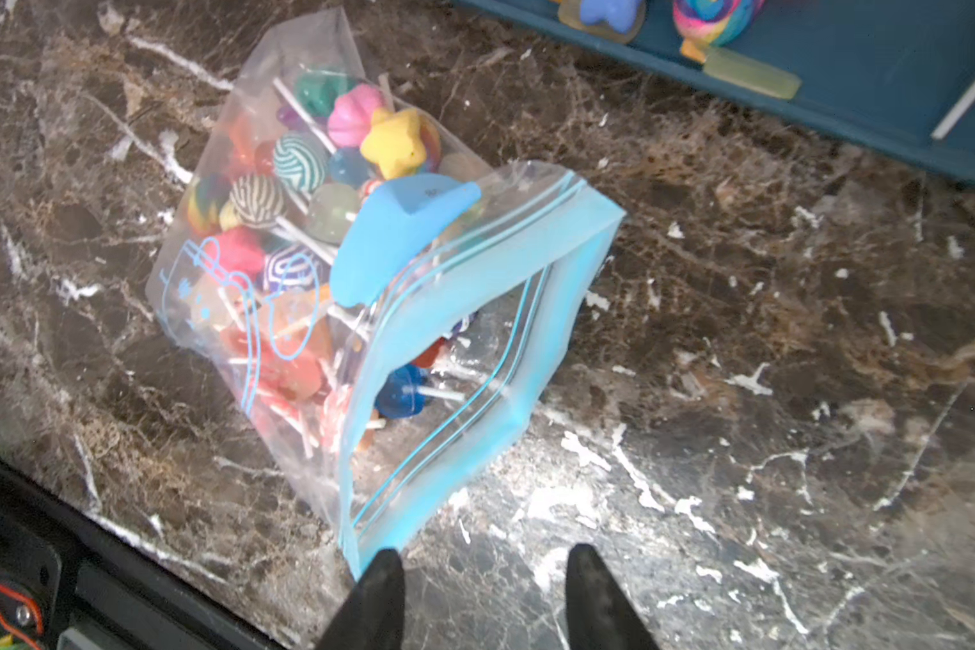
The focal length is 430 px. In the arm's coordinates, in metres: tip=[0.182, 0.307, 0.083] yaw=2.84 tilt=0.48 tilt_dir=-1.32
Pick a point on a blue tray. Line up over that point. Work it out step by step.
Blue tray: pixel (885, 40)
Spot straight below the gripper: (535, 454)
Offset right in the image ~ 0.102 m
Offset up in the image ~ 0.127 m
Image right, in the arm's axes = (cos(yaw), sin(yaw)) = (cos(2.84), sin(2.84)) = (-0.955, 0.297)
Image up, in the arm's axes = (-sin(yaw), cos(yaw)) = (-0.297, -0.955)
Move = offset right * image right + offset up * image up = 0.102 * (-0.955, 0.297) + 0.127 * (-0.297, -0.955) = (-0.135, -0.091) m
New position = tip + move = (0.182, 0.307) + (-0.135, -0.091) = (0.047, 0.216) m
Length of the move = sqrt((-0.135)**2 + (-0.091)**2) = 0.163 m
Lined up before moving (within 0.02 m)? 0.163 >= 0.02, so no
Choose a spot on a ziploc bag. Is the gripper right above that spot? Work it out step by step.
Ziploc bag: pixel (373, 274)
Spot straight below the gripper: (535, 454)
Offset right in the image ~ -0.035 m
Offset up in the image ~ 0.061 m
Image right, in the arm's axes = (cos(yaw), sin(yaw)) = (cos(2.84), sin(2.84)) = (-0.955, 0.297)
Image up, in the arm's axes = (-sin(yaw), cos(yaw)) = (-0.297, -0.955)
Move = offset right * image right + offset up * image up = -0.035 * (-0.955, 0.297) + 0.061 * (-0.297, -0.955) = (0.015, -0.069) m
New position = tip + move = (0.182, 0.307) + (0.015, -0.069) = (0.197, 0.238) m
Length of the move = sqrt(0.015**2 + (-0.069)**2) = 0.071 m
Lined up (within 0.02 m)? 0.071 >= 0.02, so no
